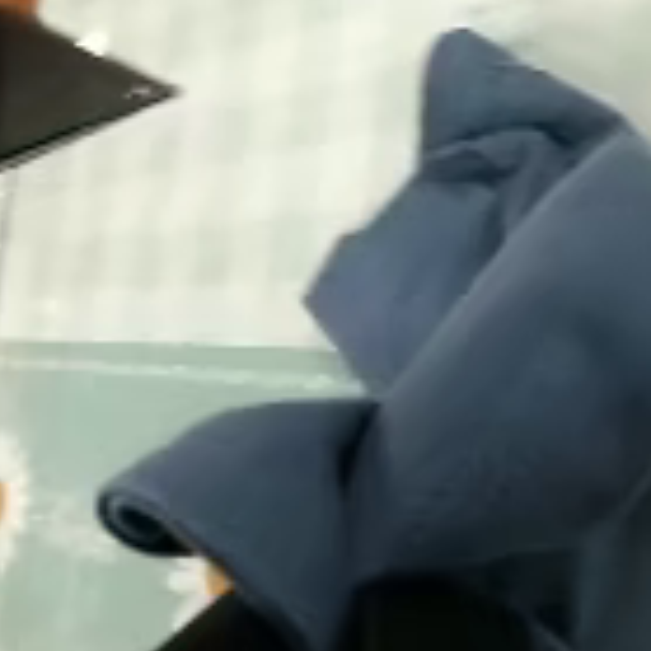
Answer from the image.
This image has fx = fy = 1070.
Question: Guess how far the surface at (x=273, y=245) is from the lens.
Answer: The depth is 630 millimetres.

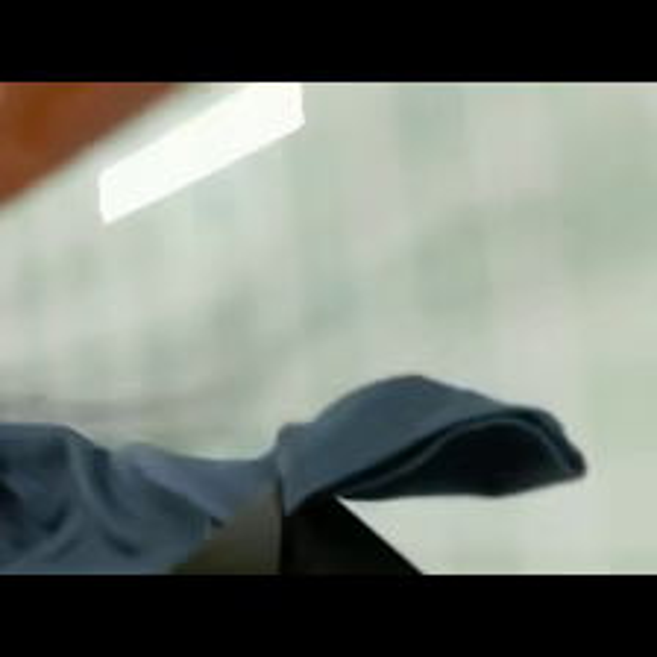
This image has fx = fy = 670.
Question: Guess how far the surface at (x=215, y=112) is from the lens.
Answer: The depth is 457 millimetres.

